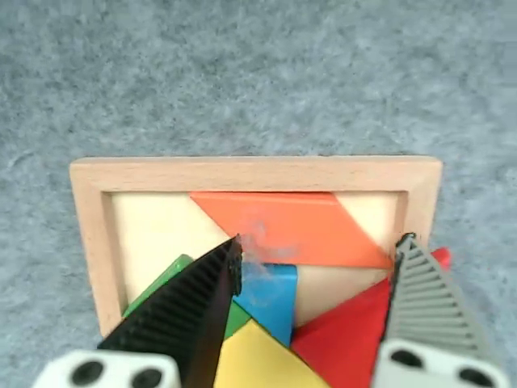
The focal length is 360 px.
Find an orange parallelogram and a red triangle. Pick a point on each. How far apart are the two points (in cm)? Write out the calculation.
Orange parallelogram: at (291, 225), depth: about 12.5 cm
Red triangle: at (348, 340), depth: about 13.8 cm
Offset across the image: about 4.9 cm
Depth offset = 13.8 - 12.5 = 1.3 cm
Total distance = sqrt(offset across the image^2 + depth offset^2) = sqrt(4.9^2 + 1.3^2) = 5.1 cm
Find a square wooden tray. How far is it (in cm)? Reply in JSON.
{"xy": [254, 174], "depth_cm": 11.9}
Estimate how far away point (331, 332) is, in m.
0.14
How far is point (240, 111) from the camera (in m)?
0.12
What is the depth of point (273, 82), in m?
0.12
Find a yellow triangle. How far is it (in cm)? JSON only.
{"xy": [258, 359], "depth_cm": 14.3}
